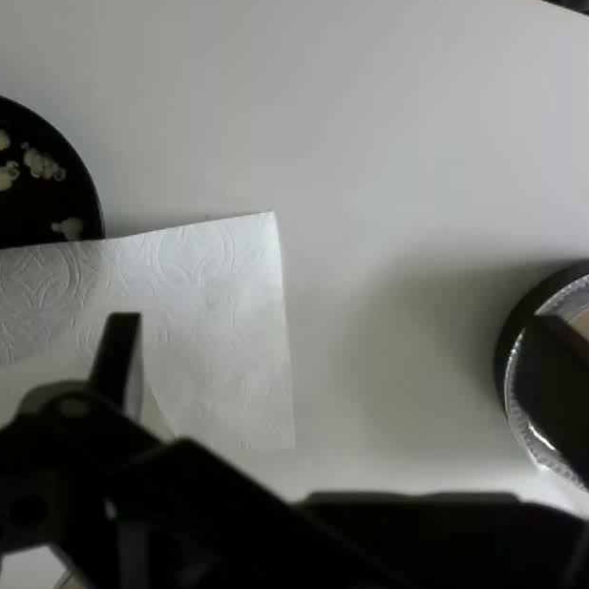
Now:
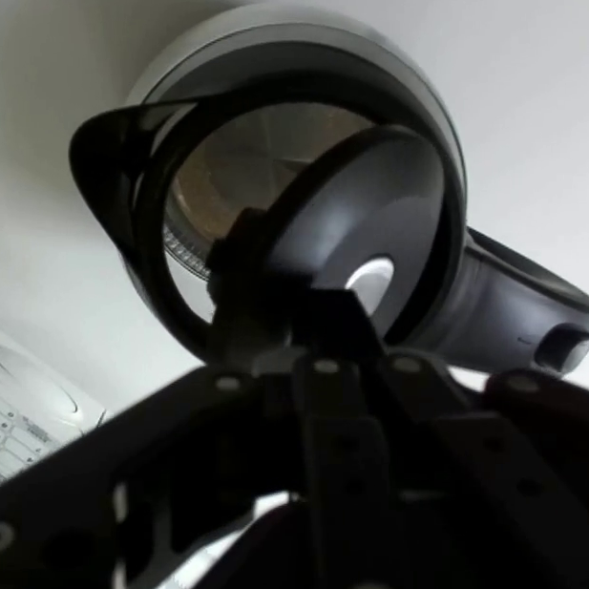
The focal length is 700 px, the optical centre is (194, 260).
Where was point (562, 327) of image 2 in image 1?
out of view
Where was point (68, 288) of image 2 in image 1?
hidden
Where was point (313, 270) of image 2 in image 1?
moved
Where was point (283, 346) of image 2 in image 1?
moved
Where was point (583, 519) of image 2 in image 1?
on the gripper
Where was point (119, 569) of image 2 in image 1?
on the gripper
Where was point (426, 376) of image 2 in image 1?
on the gripper
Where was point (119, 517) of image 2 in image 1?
on the gripper
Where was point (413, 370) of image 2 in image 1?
on the gripper
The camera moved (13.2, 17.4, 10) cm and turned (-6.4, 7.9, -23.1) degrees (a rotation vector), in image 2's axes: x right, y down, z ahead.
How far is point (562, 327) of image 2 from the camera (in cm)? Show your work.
In image 1: out of view, so can't triangulate
Depth ≈ 24.6 cm
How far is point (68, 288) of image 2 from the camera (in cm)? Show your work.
In image 1: hidden, so can't triangulate
Depth ≈ 46.4 cm
